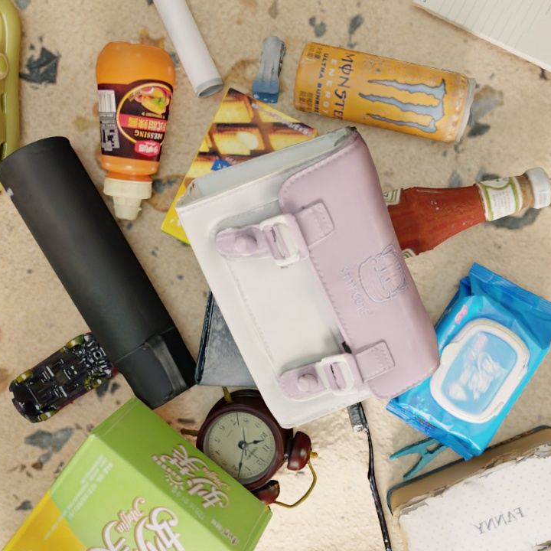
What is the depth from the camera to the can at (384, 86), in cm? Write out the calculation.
Edge pixels: (296, 73), (470, 111)
Actual size across the view ≈ 15.1 cm
Size in the image = √((470 − 296)² + (111 − 73)²) = 178 px
Focal length ≈ 700 px
Depth = focal length × actual size / size in the image = 700 × 15.1 / 178 = 59.4 cm
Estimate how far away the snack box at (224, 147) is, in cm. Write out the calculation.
Edge pixels: (261, 101), (187, 244)
Actual size across the view ≈ 14.1 cm
Size in the image = √((261 − 187)² + (244 − 101)²) = 161 px
Depth = focal length × actual size / size in the image = 700 × 14.1 / 161 = 61.3 cm
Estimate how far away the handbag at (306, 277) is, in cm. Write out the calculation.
Edge pixels: (264, 155), (354, 404)
Actual size across the view ≈ 20.3 cm
Size in the image = √((354 − 264)² + (404 − 155)²) = 265 px
Depth = focal length × actual size / size in the image = 700 × 20.3 / 265 = 53.6 cm
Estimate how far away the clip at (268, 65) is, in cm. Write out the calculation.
Edge pixels: (274, 35), (264, 102)
Actual size across the view ≈ 5.9 cm
Size in the image = √((274 − 264)² + (102 − 35)²) = 68 px
Depth = focal length × actual size / size in the image = 700 × 5.9 / 68 = 60.7 cm
